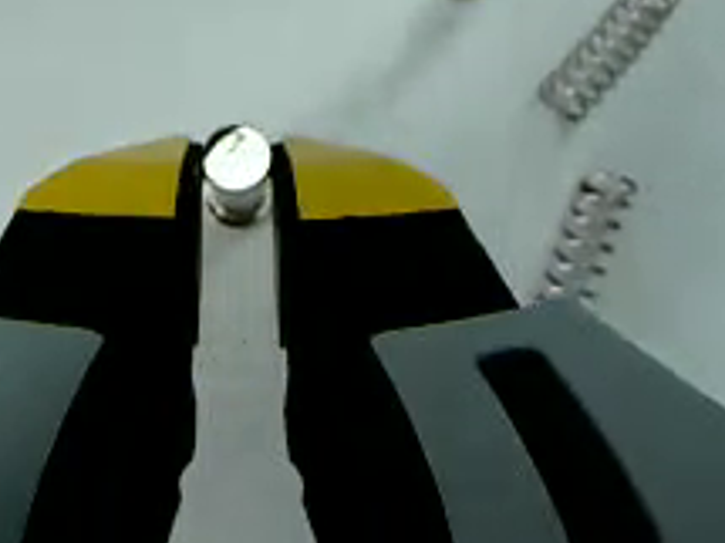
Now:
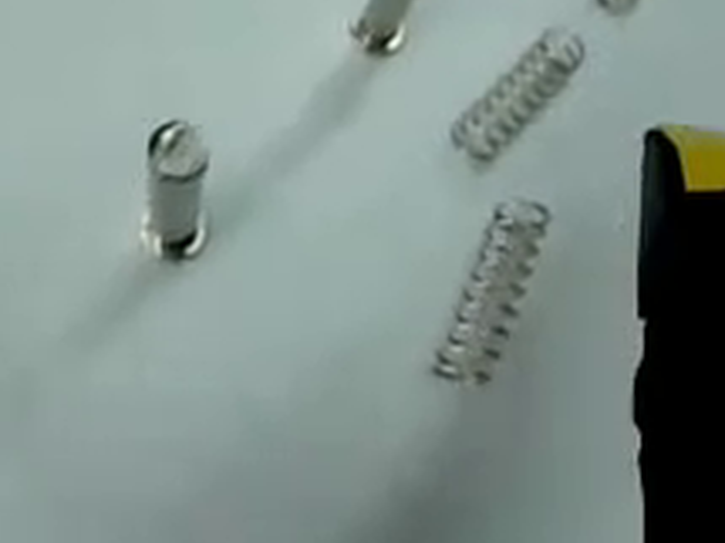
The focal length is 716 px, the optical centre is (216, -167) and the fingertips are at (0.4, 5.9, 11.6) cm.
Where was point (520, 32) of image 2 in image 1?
out of view
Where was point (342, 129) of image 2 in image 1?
[425, 85]
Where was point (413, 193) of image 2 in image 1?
[499, 160]
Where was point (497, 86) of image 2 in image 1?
[588, 37]
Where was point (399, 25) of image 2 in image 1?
out of view
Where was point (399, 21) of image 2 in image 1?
out of view
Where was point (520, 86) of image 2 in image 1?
[613, 37]
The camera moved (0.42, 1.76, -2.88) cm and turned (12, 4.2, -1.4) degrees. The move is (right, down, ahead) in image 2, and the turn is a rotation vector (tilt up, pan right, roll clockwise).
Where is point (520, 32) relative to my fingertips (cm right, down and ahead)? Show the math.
Match in image 1: out of view, so can't triangulate
Depth: about 21.4 cm
Right of the camera: about 10.0 cm
Down from the camera: about 6.5 cm
From the fingertips = (right, down, depth) - fingertips = (10.0, 6.5, 21.4) - (0.4, 5.9, 11.6) = (9.6, 0.6, 9.8) cm
If I closed now, would that point be between the fingertips? no
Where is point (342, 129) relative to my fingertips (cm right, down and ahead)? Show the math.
Match in image 1: (425, 85)
Lens distortion: large, but it mostly cancels out here
Without the rotation = (425, 85) rotated by (-12, -4.2, 1.4) degrees = (379, 268)
Parallax in y = 268 - 129 = 139 px
Pixels from centre = 268 - (-167) = 435 px
Depth = (focal length * move down - pixels from centre * move ahead) / parallax = (716 * 1.76 - 435 * (-2.88)) / 139 = (1260.16 - (-1252.8)) / 139 = 2512.96 / 139 = 18.1 cm
Right of the camera: about 3.4 cm
Down from the camera: about 8.1 cm
From the fingertips = (right, down, depth) - fingertips = (3.4, 8.1, 18.1) - (0.4, 5.9, 11.6) = (3.0, 2.2, 6.5) cm
If I closed now, would that point be between the fingertips? no
